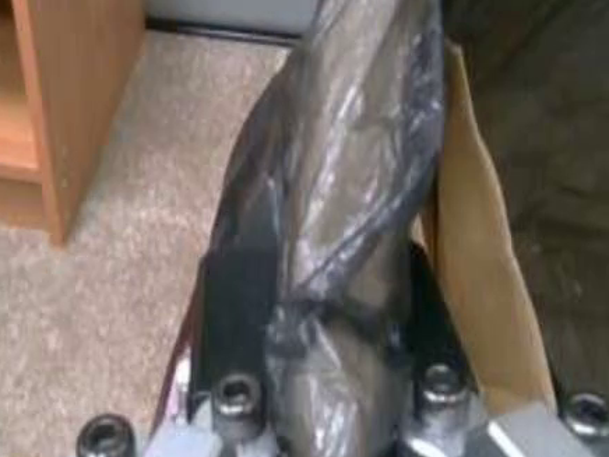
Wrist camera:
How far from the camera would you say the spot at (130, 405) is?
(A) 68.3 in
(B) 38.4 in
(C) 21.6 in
C
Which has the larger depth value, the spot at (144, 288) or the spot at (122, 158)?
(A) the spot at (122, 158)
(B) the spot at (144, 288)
A
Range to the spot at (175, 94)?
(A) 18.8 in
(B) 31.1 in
B
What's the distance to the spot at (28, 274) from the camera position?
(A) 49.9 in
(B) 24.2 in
B
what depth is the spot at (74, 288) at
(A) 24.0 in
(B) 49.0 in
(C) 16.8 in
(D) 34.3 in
A
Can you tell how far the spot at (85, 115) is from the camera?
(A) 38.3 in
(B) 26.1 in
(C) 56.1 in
B
